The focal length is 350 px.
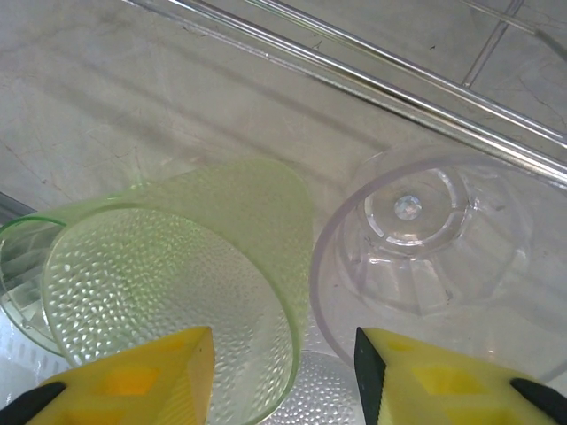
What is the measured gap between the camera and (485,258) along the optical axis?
0.611 feet

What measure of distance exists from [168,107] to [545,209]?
0.668ft

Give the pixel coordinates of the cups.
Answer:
(178, 275)

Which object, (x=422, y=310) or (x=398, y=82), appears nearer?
(x=398, y=82)

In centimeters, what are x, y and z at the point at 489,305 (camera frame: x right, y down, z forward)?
(11.9, 5.2, 19.5)

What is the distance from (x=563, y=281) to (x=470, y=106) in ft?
0.349

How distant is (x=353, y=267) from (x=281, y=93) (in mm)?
106

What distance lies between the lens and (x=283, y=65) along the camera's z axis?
172 mm

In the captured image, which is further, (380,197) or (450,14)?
(380,197)

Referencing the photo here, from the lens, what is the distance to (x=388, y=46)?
0.162 meters

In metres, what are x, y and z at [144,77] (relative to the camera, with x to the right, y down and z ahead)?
(-0.074, -0.075, 0.190)

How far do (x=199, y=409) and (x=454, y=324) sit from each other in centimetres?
17.4

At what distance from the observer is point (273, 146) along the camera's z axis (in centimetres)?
18.9

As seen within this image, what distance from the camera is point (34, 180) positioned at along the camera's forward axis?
0.230m

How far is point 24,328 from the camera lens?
278mm

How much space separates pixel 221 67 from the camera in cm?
18.0

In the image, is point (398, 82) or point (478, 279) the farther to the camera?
point (478, 279)

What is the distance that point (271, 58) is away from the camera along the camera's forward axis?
0.171 metres
